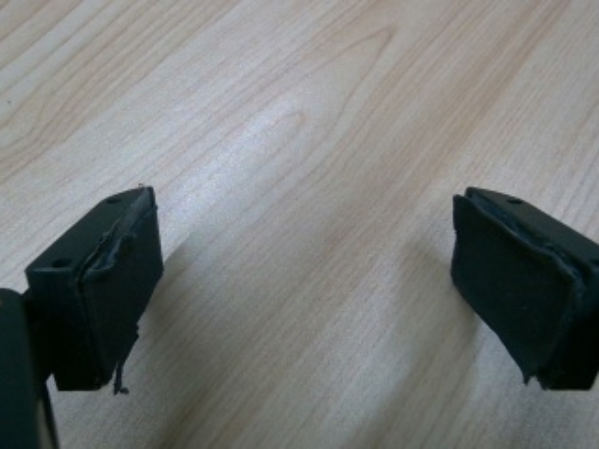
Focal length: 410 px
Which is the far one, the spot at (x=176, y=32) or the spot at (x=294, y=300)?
The spot at (x=176, y=32)
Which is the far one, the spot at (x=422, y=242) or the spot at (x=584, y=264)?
The spot at (x=422, y=242)
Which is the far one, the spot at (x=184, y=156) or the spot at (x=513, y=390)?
The spot at (x=184, y=156)
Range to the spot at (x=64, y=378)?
Approx. 0.066 m
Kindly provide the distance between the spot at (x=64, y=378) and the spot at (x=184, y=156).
Approx. 0.067 m
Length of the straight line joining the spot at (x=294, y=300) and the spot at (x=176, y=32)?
Approx. 0.100 m
